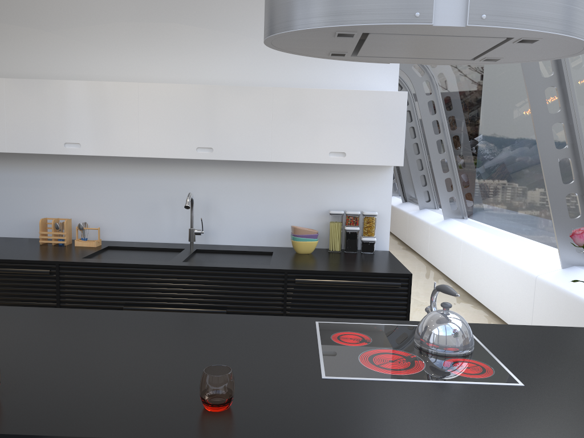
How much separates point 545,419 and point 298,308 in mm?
1929

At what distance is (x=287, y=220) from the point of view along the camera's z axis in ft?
13.0

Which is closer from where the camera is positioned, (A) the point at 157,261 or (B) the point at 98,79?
(A) the point at 157,261

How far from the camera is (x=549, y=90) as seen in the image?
4353mm

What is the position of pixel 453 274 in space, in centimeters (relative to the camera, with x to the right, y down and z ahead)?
(208, 72, 653)

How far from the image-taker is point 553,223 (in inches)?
166

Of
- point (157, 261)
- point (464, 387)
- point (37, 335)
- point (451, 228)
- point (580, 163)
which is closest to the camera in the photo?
point (464, 387)

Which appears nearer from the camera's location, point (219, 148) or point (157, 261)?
point (157, 261)

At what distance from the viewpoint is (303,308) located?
10.5 ft

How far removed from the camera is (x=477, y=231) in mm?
6390

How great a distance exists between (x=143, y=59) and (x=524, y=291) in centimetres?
374

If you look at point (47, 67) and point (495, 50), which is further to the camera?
point (47, 67)

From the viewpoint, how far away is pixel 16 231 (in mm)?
3990

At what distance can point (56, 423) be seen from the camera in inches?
50.5

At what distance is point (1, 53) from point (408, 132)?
6794mm

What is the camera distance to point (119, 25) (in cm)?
380

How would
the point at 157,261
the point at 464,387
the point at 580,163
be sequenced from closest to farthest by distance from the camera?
1. the point at 464,387
2. the point at 157,261
3. the point at 580,163

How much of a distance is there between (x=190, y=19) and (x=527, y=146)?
11.3 feet

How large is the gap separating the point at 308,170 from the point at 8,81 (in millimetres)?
2209

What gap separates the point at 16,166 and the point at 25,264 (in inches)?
43.8

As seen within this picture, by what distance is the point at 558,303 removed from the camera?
3.91 m

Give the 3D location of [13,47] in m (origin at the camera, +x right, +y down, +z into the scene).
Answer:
(-2.10, -1.30, 3.82)

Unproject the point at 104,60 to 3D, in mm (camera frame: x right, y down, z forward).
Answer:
(-1422, -1197, 3826)
